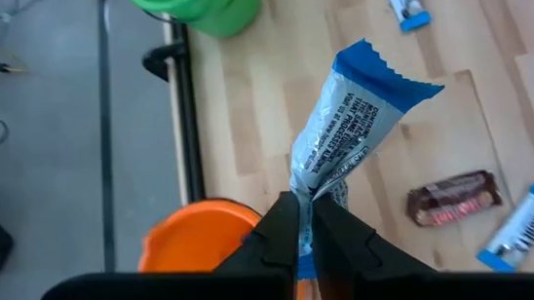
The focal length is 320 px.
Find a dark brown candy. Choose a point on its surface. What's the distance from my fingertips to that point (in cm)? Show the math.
Where the fingertips would meet: at (305, 206), depth: about 11.0 cm
Dark brown candy: at (447, 200), depth: about 32.7 cm
Ahead = object depth - fingertip depth = 32.7 - 11.0 = 21.7 cm
Right of the fingertips: about 16.8 cm
Down from the fingertips: about 3.2 cm
Total distance = sqrt(ahead^2 + right^2 + down^2) = sqrt(21.7^2 + 16.8^2 + 3.2^2) = 27.6 cm
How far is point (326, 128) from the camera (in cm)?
9.1
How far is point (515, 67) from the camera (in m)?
0.338
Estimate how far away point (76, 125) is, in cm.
176.3
